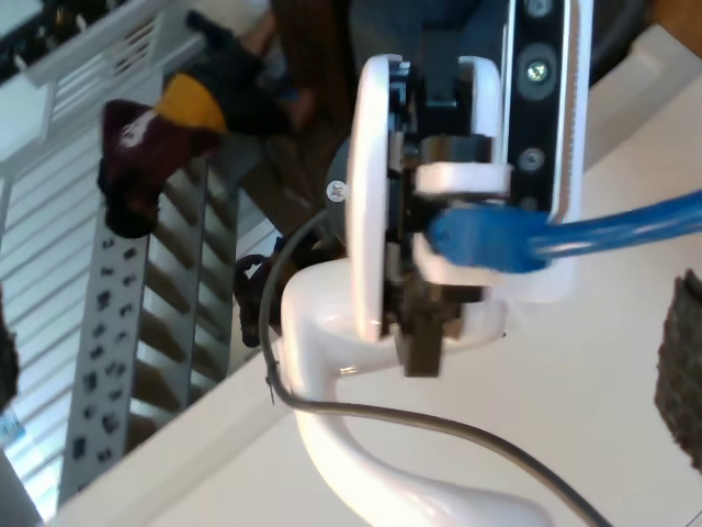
### Give me the range from the camera to the spot at (670, 486). A rough figure will do.
It's about 1.6 m away.

### Between the spot at (681, 63) and the spot at (626, 103), how far is it? A rough figure will do.
Around 0.2 m, point to point.

### The spot at (670, 486) from the spot at (85, 79), distance? A rough figure will do.
Looks like 4.6 m.

### Estimate depth: the spot at (35, 267). A rough figure will do.
4.6 m or so.

### Estimate the camera's range to the spot at (626, 103). A rough figure will do.
Looks like 2.1 m.

### How far off is the spot at (584, 419) from whoever took this picture? A rough figure will do.
It's roughly 1.6 m from the lens.

